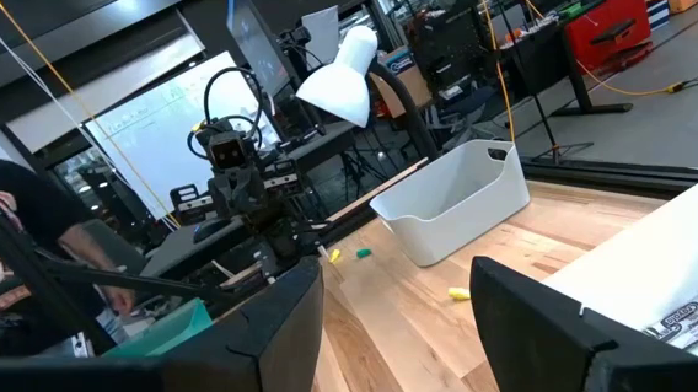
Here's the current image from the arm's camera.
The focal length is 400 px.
> Depth to the surface at (397, 44), please. (in mm) Reply in plain English.
Around 3639mm.
> What's the range from the camera to the surface at (520, 242)? (in mm) Reply in plain English.
Somewhere near 448mm.
> Depth reading at the surface at (189, 117)? (in mm) Reply in plain English.
3209mm, roughly.
> Depth to the surface at (631, 73), please. (in mm) Reply in plain English.
I'd estimate 3216mm.
> What's the depth to the surface at (443, 360)? (in mm) Reply in plain English.
Depth: 346mm.
> Give me the range from the camera to the surface at (443, 301). (in mm) Reply in plain English.
I'd estimate 424mm.
> What is the distance between the surface at (563, 261) and the surface at (443, 360), measured point to point? (in mm) Reply in plain English.
Just about 156mm.
> Length of the straight line joining the surface at (520, 242) and the surface at (631, 73)? (in mm) Reply in plain English.
3669mm
